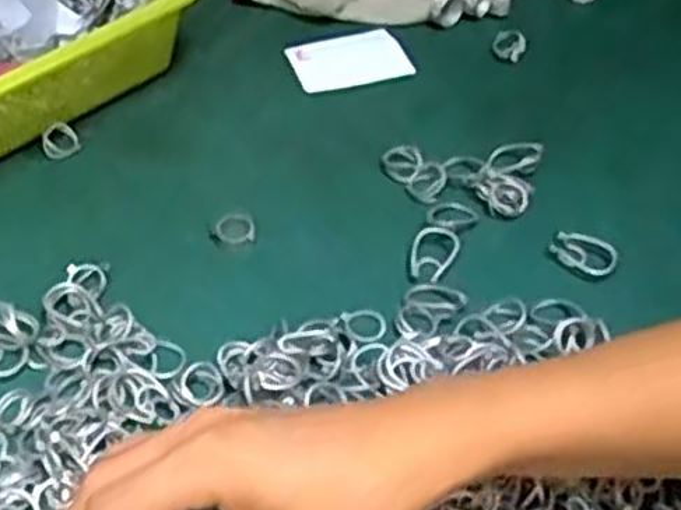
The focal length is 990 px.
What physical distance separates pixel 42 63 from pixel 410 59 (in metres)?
0.240

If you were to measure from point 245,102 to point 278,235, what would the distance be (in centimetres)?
12.3

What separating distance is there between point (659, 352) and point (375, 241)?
0.198 metres

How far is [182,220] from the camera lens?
1.790ft

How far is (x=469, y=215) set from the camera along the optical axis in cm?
54.9

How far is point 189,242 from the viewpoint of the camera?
0.538m

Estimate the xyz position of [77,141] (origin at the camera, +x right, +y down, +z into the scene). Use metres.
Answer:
(-0.160, -0.069, 0.592)

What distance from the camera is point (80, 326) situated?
48.8 centimetres

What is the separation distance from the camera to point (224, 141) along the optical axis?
585mm

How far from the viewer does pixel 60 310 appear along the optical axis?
19.29 inches

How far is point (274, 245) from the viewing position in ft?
1.752

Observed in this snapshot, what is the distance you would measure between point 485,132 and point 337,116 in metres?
0.091

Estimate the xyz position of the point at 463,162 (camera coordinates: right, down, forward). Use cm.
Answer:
(7.0, -5.4, 57.9)

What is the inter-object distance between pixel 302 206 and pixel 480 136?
0.126m

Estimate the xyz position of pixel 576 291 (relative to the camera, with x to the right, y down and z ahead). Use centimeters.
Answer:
(12.1, 1.8, 52.5)

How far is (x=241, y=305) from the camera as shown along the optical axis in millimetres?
516

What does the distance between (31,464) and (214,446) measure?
0.481 ft

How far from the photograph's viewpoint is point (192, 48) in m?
0.664
